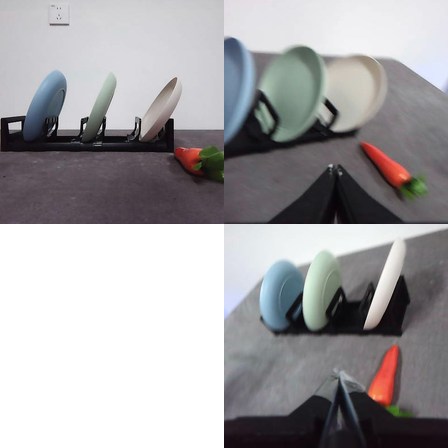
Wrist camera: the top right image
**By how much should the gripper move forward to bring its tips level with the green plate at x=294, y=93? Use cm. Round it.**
42 cm.

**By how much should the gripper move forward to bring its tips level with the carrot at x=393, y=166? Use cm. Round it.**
35 cm.

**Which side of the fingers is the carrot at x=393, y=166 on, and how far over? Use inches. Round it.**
5 in to the right.

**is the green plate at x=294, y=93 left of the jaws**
Yes.

